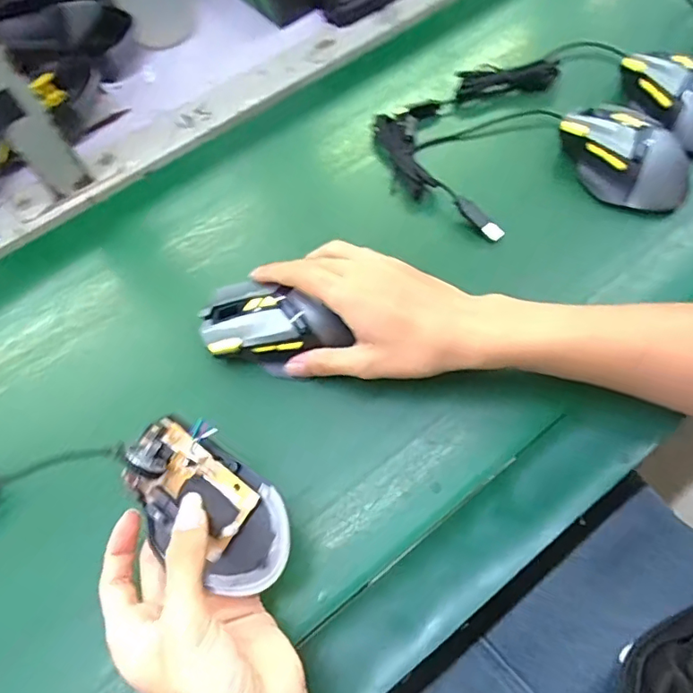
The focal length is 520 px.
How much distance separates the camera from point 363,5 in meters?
0.559

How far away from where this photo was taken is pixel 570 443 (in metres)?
0.351

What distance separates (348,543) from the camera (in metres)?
0.335

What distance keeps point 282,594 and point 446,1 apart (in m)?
0.595

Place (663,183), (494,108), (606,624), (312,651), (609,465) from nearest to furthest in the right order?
(312,651) → (609,465) → (606,624) → (663,183) → (494,108)

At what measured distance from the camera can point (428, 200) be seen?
1.467ft

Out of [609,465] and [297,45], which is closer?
[609,465]

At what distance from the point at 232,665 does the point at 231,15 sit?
0.615 metres

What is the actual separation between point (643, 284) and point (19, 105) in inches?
19.71

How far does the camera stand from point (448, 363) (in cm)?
33.7

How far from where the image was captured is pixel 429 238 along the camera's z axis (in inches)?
17.85

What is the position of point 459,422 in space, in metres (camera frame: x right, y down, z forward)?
(0.079, 0.053, 0.365)

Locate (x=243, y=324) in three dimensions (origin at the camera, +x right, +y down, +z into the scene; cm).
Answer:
(-7.3, -1.6, 37.2)

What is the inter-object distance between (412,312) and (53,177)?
1.108 ft

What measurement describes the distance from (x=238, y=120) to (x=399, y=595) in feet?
1.455

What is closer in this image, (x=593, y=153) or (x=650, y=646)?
(x=650, y=646)

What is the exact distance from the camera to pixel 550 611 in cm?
40.3

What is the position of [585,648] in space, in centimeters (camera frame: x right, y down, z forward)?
(17.1, 21.6, 37.4)

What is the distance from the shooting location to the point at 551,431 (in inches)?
14.01

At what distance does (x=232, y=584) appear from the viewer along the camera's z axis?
0.288 metres

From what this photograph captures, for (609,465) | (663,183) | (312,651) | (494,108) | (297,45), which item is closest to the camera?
(312,651)

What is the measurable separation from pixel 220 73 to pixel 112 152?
14.1 cm

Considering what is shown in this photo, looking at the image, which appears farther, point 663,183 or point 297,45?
point 297,45
